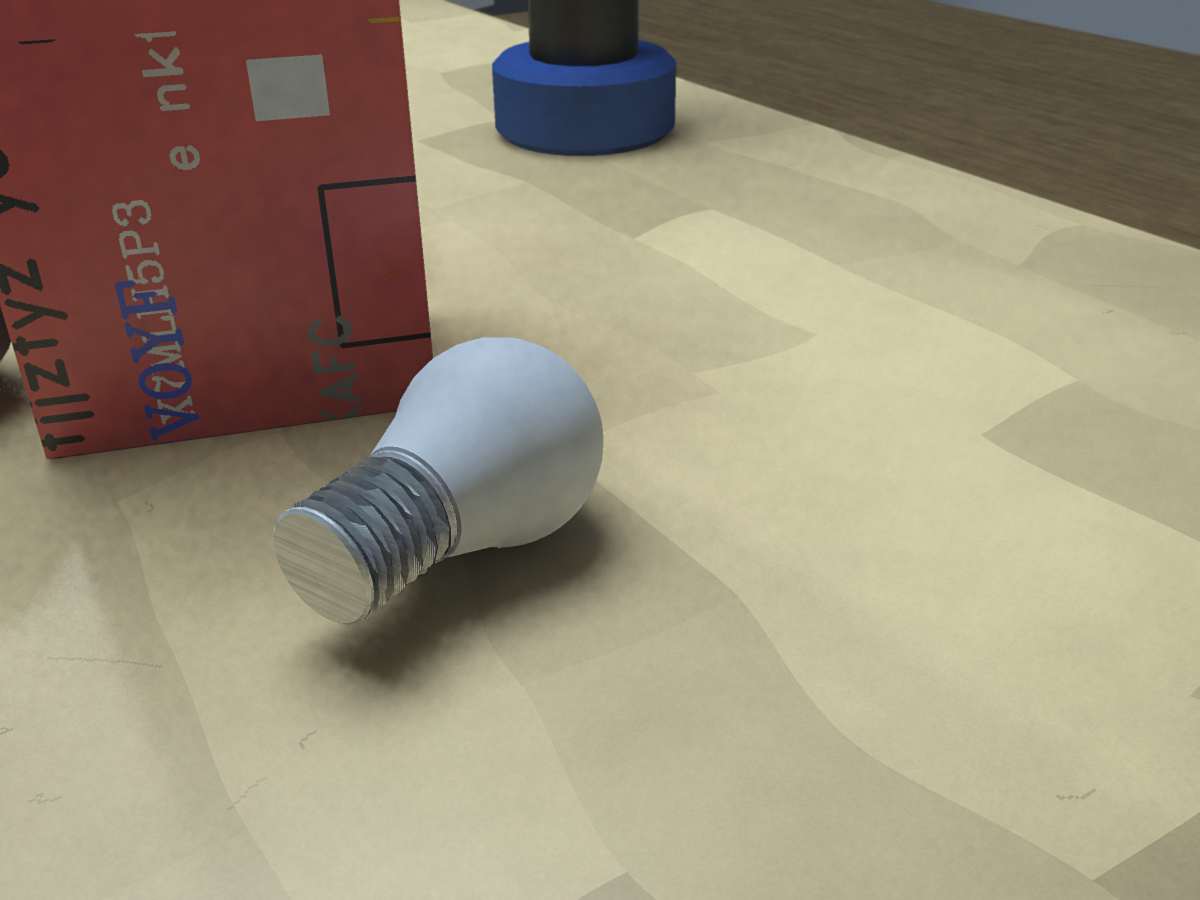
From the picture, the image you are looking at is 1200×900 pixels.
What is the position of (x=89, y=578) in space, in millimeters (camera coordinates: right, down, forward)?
(-111, 28, 256)

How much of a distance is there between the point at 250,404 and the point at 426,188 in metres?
0.198

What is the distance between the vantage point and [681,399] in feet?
1.058

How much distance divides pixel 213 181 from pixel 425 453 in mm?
96

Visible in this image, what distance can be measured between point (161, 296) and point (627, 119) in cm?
27.1

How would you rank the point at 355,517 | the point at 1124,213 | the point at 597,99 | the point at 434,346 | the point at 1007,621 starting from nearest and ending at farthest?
the point at 355,517
the point at 1007,621
the point at 434,346
the point at 597,99
the point at 1124,213

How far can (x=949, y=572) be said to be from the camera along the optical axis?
0.254 meters

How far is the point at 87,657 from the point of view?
0.234m

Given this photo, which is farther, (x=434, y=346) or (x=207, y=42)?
(x=434, y=346)

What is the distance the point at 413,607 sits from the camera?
246 mm

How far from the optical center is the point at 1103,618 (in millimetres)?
240

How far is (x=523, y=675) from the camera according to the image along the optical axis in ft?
0.747

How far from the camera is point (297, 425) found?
0.312m

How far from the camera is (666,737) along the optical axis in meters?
0.213

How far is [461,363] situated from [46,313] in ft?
0.362

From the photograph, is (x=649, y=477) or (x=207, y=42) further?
(x=649, y=477)

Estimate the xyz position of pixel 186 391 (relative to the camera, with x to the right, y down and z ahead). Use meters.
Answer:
(-0.105, -0.015, 0.299)

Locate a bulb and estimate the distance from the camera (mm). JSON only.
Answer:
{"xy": [448, 477], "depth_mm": 229}
